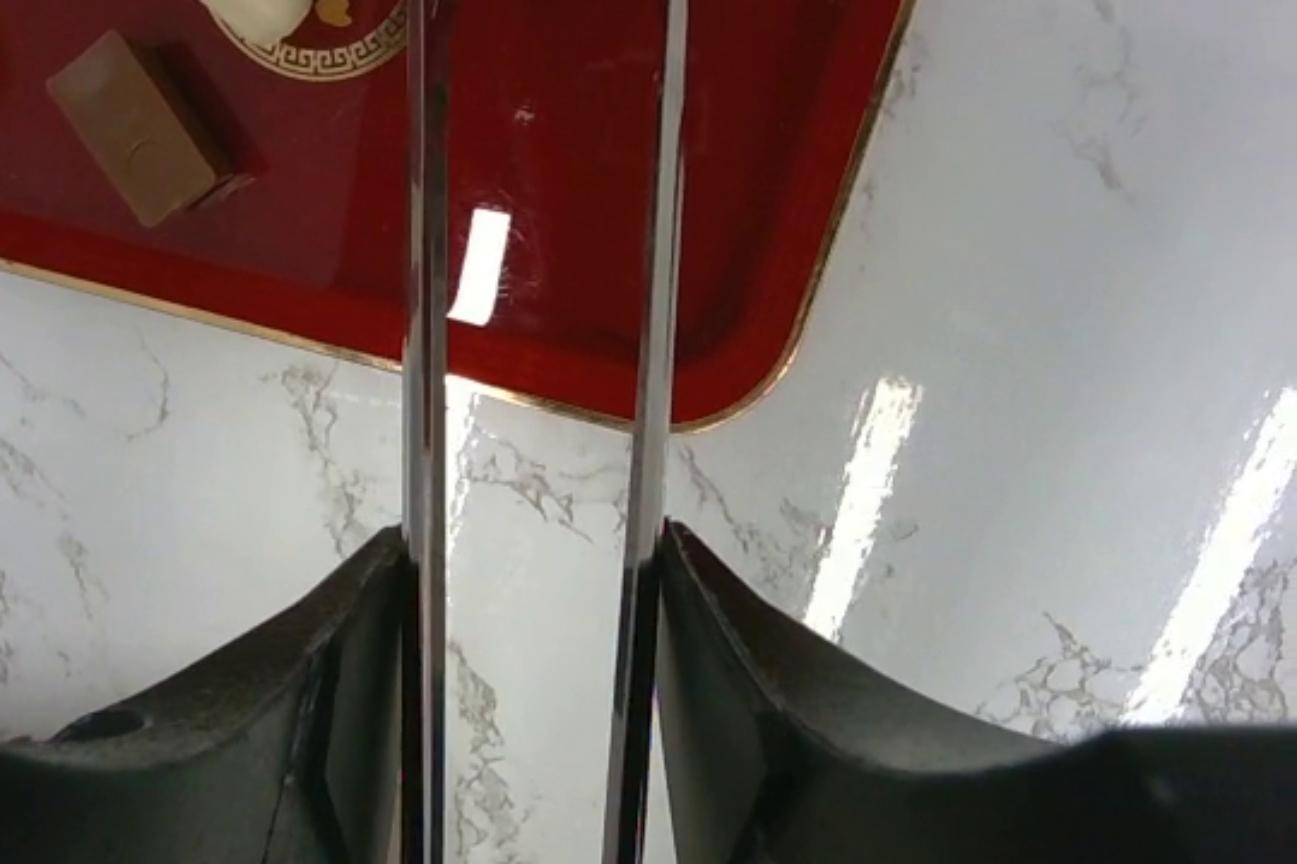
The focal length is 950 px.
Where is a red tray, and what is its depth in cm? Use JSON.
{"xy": [768, 162], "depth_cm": 20.4}
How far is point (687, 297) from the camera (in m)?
0.215
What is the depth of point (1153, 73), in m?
0.192
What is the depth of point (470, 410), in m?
0.231
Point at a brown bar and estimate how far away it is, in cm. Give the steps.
Position in the image: (145, 95)
Edges: (87, 49), (193, 204)
Apparent size = √((193 − 87)² + (204 − 49)²) = 188 px
Physical size ≈ 3.7 cm
Distance from the camera = focal length × physical size / apparent size = 950 × 3.7 / 188 = 18.7 cm
